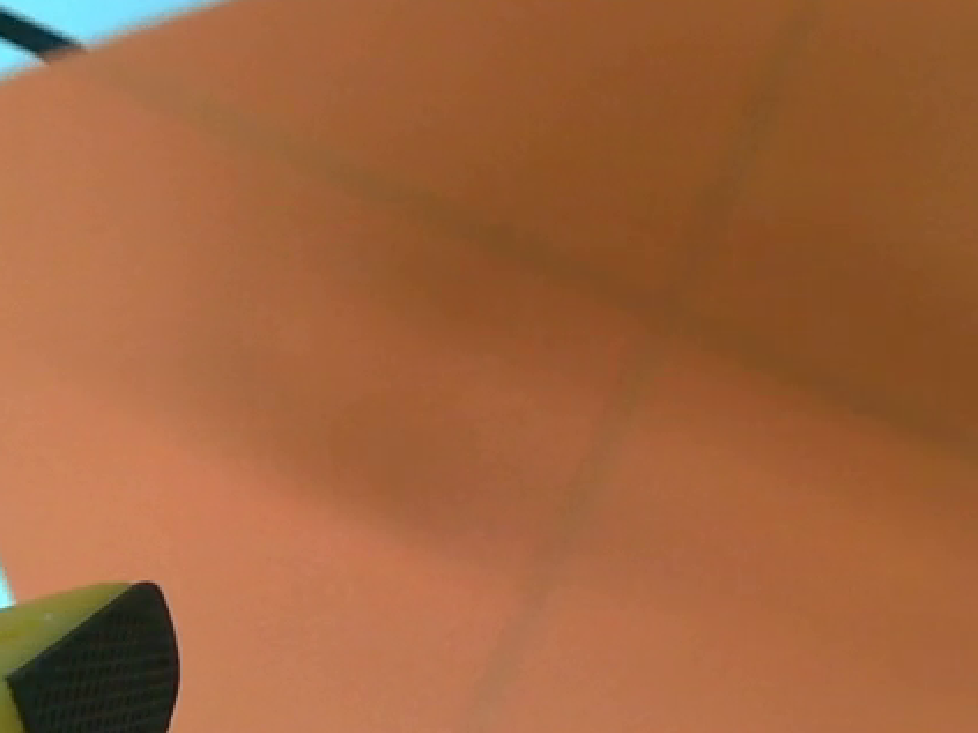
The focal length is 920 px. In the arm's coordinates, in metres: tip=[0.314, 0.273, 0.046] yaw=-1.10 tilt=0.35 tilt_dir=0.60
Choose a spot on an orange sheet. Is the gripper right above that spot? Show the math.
Orange sheet: at (636, 304)
Going straight down, the gripper lands at: (618, 508)
Offset right in the image ≈ 0.003 m
Offset up in the image ≈ 0.029 m
Image right, in the arm's axes = (cos(yaw), sin(yaw)) = (cos(-1.10), sin(-1.10)) = (0.454, -0.891)
Image up, in the arm's axes = (-sin(yaw), cos(yaw)) = (0.891, 0.454)
Move = offset right * image right + offset up * image up = 0.003 * (0.454, -0.891) + 0.029 * (0.891, 0.454) = (0.027, 0.010) m
Goal = tip + move = (0.314, 0.273) + (0.027, 0.010) = (0.341, 0.283) m
Distance to move = sqrt(0.027^2 + 0.010^2) = 0.029 m
Lined up (within 0.02 m)? 0.029 >= 0.02, so no
